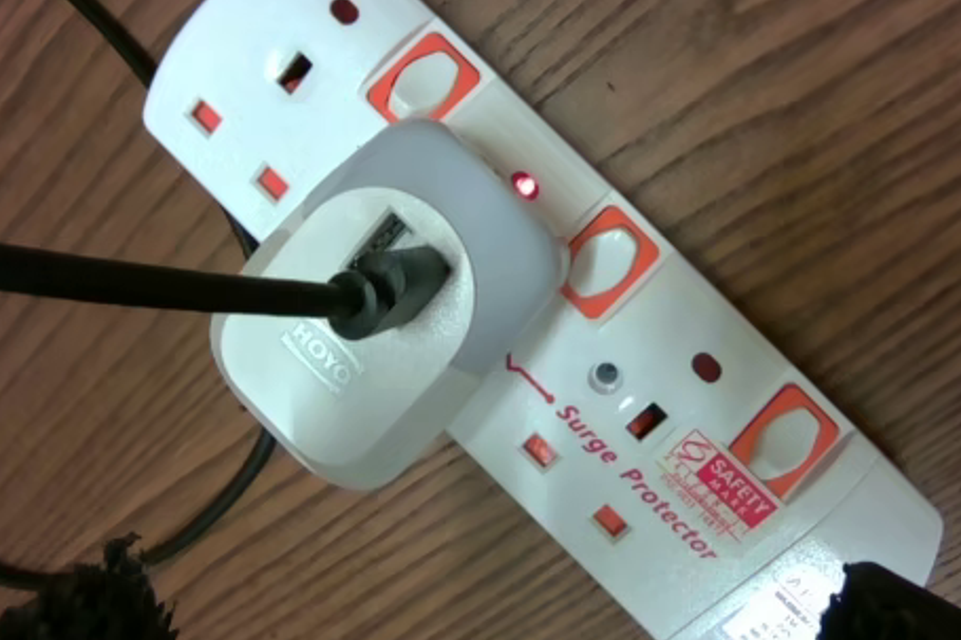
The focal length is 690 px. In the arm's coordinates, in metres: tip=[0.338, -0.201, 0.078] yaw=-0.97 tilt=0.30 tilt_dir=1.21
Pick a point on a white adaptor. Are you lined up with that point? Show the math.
White adaptor: pixel (674, 453)
Going straight down, the gripper lands at: (555, 453)
Offset right in the image ≈ 0.025 m
Offset up in the image ≈ 0.003 m
Image right, in the arm's axes = (cos(yaw), sin(yaw)) = (cos(-0.97), sin(-0.97)) = (0.565, -0.825)
Image up, in the arm's axes = (-sin(yaw), cos(yaw)) = (0.825, 0.565)
Move = offset right × image right + offset up × image up = 0.025 × (0.565, -0.825) + 0.003 × (0.825, 0.565) = (0.017, -0.019) m
New position = tip + move = (0.338, -0.201) + (0.017, -0.019) = (0.355, -0.220) m
Distance to move = √(0.017² + (-0.019)²) = 0.025 m
Lined up (within 0.02 m)? 0.025 ≥ 0.02, so no
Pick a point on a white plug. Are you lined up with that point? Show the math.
White plug: pixel (355, 400)
Going straight down, the gripper lands at: (555, 453)
Offset right in the image ≈ -0.032 m
Offset up in the image ≈ 0.020 m
Image right, in the arm's axes = (cos(yaw), sin(yaw)) = (cos(-0.97), sin(-0.97)) = (0.565, -0.825)
Image up, in the arm's axes = (-sin(yaw), cos(yaw)) = (0.825, 0.565)
Move = offset right × image right + offset up × image up = -0.032 × (0.565, -0.825) + 0.020 × (0.825, 0.565) = (-0.002, 0.038) m
New position = tip + move = (0.338, -0.201) + (-0.002, 0.038) = (0.336, -0.163) m
Distance to move = √((-0.002)² + 0.038²) = 0.038 m
Lined up (within 0.02 m)? 0.038 ≥ 0.02, so no
